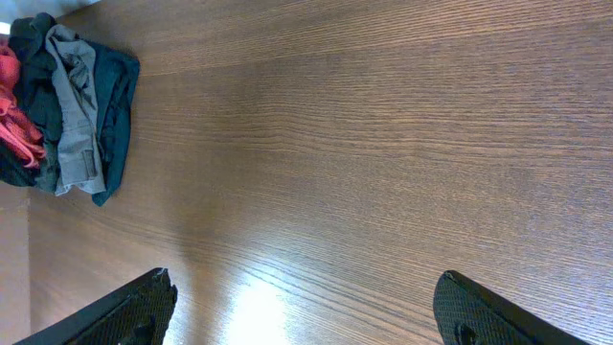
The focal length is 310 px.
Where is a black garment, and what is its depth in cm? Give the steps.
Pixel: (116, 67)
Edges: (113, 51), (117, 188)
Size in pixels = √((117 − 113)² + (188 − 51)²) = 137 px
True size ≈ 22.9 cm
Distance from the camera = focal length × true size / size in pixels = 310 × 22.9 / 137 = 51.8 cm
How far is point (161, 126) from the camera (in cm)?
48.3
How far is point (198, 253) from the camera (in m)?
0.446
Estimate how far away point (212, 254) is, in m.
0.432
